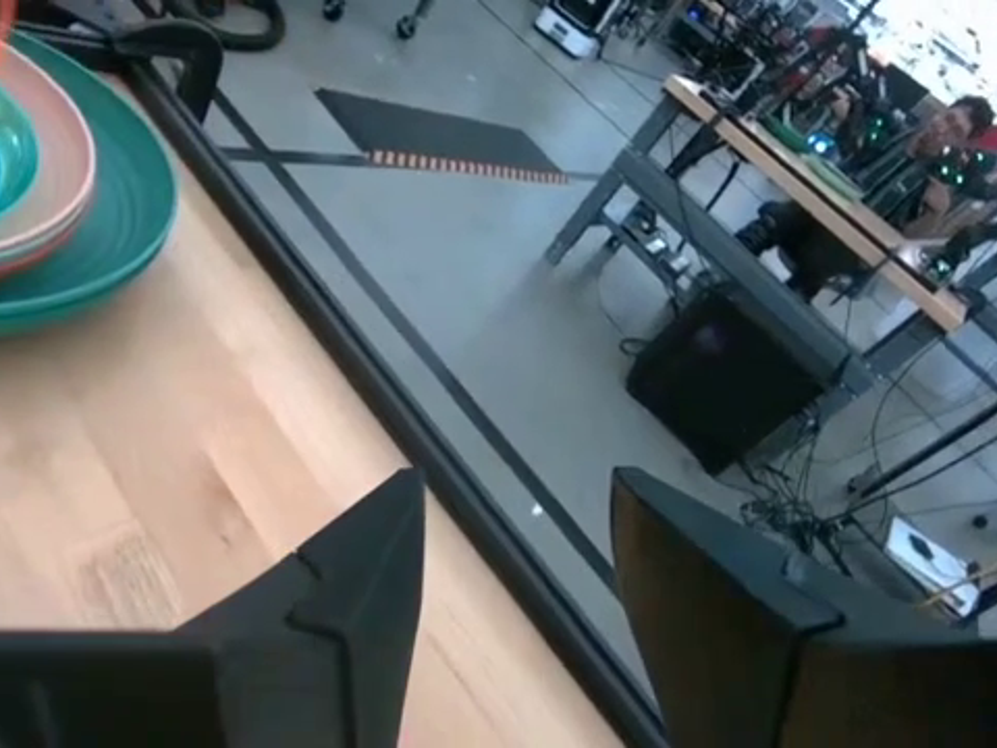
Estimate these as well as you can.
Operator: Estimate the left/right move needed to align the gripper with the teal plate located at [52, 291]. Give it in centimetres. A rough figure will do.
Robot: 20 cm left
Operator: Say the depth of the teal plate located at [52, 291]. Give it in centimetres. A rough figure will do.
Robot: approx. 32 cm
